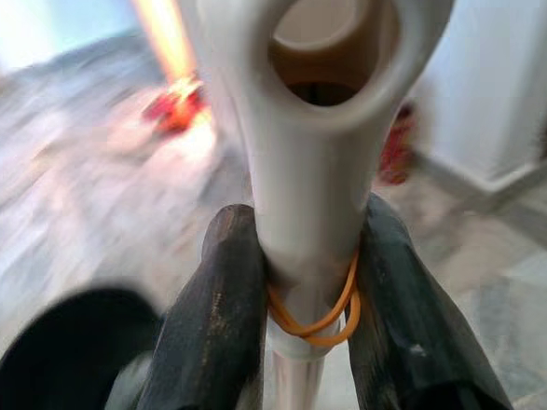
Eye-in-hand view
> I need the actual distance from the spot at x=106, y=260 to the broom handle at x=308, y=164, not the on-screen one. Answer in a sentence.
I get 119.5 cm.
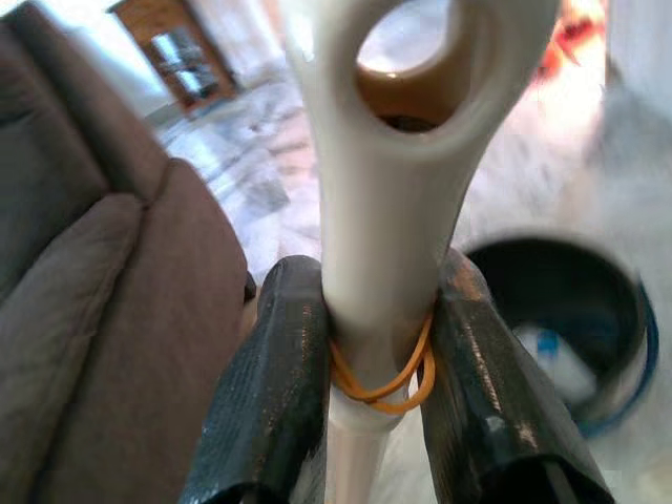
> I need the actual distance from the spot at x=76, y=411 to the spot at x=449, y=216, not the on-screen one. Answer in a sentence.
I get 62.5 cm.
